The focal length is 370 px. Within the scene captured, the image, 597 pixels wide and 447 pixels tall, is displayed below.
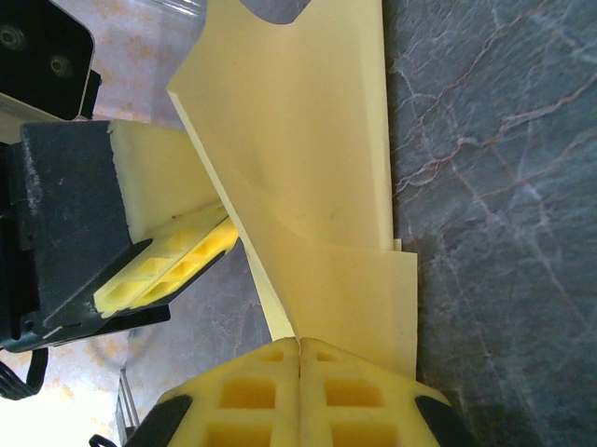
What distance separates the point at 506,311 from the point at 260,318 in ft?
0.358

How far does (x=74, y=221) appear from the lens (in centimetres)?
9.6

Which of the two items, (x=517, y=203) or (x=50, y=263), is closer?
(x=517, y=203)

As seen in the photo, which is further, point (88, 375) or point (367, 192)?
point (88, 375)

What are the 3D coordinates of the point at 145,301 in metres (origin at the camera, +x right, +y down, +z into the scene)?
(-0.054, 0.028, 0.125)

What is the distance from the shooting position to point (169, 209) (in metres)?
0.095

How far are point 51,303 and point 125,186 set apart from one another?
0.037m

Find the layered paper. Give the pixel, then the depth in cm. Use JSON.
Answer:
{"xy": [318, 177], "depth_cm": 11.1}

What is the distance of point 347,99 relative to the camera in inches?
4.15

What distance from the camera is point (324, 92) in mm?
112

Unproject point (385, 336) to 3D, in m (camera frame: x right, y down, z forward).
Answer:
(0.020, 0.028, 0.087)

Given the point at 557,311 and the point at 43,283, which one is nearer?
the point at 557,311

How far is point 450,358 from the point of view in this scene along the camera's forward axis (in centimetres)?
7.4

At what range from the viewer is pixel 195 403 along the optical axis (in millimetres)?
62

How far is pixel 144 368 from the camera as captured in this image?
0.424 meters

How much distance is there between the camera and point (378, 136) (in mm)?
96

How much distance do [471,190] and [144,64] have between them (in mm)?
781

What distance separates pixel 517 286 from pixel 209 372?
0.197ft
